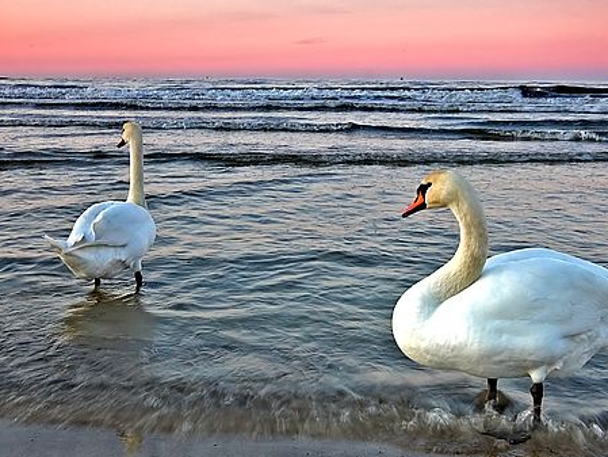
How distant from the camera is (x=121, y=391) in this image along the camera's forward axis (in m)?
4.50

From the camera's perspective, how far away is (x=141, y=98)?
39163 mm

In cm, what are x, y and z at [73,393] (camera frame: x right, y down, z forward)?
(-151, 109, 444)

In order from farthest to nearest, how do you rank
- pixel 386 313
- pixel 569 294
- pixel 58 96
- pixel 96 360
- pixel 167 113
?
1. pixel 58 96
2. pixel 167 113
3. pixel 386 313
4. pixel 96 360
5. pixel 569 294

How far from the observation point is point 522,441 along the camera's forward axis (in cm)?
413

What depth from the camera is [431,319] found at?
409cm

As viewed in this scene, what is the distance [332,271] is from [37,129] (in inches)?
705

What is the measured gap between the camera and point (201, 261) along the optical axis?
772 centimetres

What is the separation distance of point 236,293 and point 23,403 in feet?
8.62

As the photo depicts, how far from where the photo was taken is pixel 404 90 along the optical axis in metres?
51.7

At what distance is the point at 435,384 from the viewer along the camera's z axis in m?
4.77

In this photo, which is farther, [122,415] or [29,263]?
[29,263]

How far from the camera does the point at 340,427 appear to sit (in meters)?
4.14

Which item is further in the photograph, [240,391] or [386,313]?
[386,313]

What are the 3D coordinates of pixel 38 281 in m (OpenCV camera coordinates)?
(-2.71, 0.54, 6.89)

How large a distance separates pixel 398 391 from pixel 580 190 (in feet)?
30.9

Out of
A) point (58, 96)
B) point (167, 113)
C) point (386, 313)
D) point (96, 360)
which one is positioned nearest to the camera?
point (96, 360)

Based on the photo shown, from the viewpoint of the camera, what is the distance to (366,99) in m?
40.3

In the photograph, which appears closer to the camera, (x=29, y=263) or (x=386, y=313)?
(x=386, y=313)

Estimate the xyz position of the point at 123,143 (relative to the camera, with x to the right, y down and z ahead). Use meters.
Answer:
(-2.38, -1.12, 8.98)

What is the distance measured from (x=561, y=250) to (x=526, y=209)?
2500 mm

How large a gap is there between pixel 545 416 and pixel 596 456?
0.43 meters

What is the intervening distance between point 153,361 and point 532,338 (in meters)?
2.61
